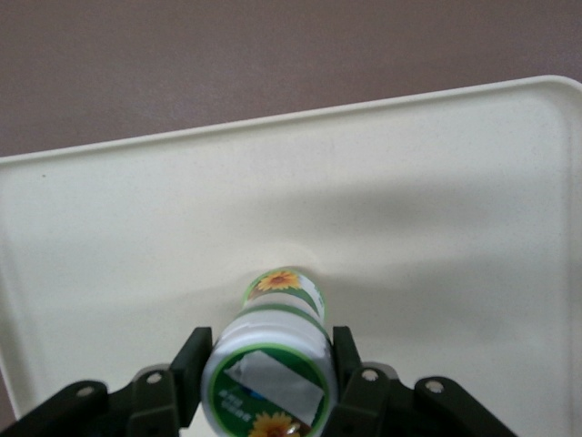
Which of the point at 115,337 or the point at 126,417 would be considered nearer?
the point at 126,417

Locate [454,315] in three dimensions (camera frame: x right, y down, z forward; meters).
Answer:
(0.101, 0.061, 0.221)

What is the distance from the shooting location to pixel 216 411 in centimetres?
13.0

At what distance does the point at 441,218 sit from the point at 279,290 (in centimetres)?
10.9

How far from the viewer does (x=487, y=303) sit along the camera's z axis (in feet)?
0.718

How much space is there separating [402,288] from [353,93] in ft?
0.402

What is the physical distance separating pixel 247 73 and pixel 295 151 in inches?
2.09

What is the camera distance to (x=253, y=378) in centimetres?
12.8

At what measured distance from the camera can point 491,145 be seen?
0.203m

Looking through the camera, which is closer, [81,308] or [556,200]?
[556,200]

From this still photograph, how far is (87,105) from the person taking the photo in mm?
211

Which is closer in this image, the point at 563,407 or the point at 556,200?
the point at 556,200

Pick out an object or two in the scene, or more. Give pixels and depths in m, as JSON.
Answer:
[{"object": "green gum", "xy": [269, 368], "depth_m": 0.128}]

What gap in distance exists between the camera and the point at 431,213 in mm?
211

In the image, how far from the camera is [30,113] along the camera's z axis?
0.213 m

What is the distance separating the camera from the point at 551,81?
7.54 inches

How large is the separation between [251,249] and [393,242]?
0.088 meters

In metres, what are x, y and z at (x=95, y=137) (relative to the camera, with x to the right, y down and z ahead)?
(-0.123, -0.050, 0.214)
